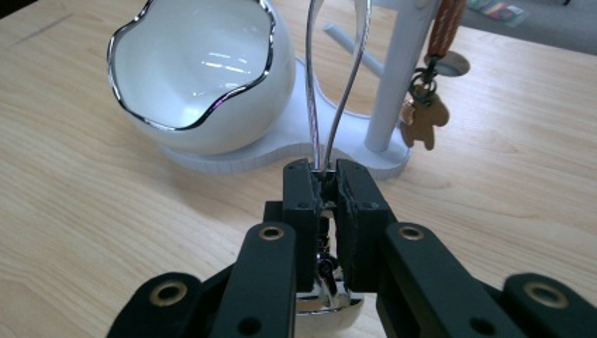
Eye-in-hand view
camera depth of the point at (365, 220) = 77 millimetres
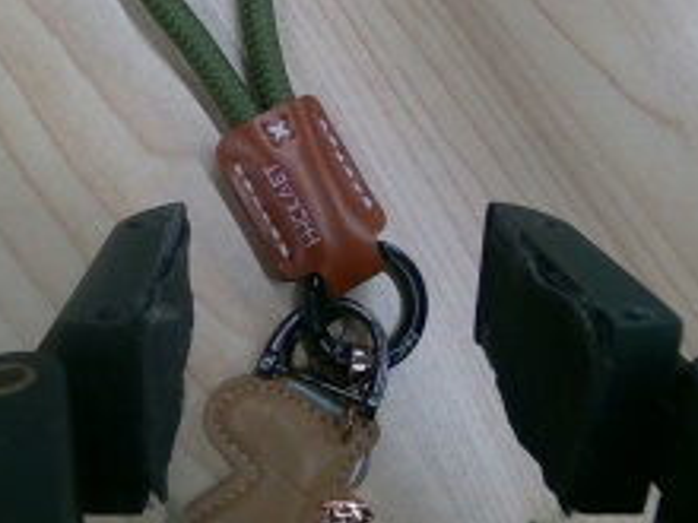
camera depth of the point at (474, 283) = 156 millimetres
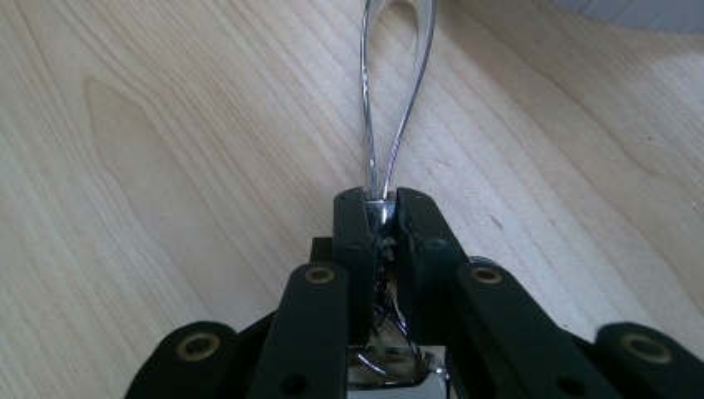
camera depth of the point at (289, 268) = 116 millimetres
